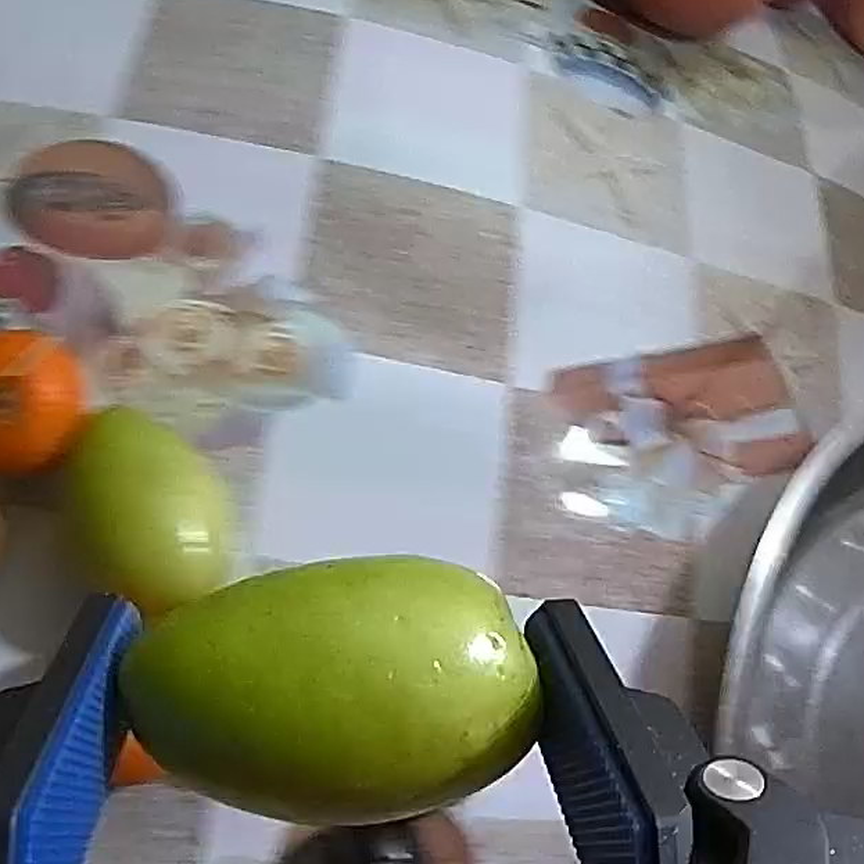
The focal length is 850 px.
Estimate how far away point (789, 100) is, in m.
0.323
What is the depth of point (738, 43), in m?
0.330
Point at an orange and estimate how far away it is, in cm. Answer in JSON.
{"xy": [18, 383], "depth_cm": 19.2}
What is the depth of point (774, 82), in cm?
32.5
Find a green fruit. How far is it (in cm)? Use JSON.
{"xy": [365, 691], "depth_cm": 9.3}
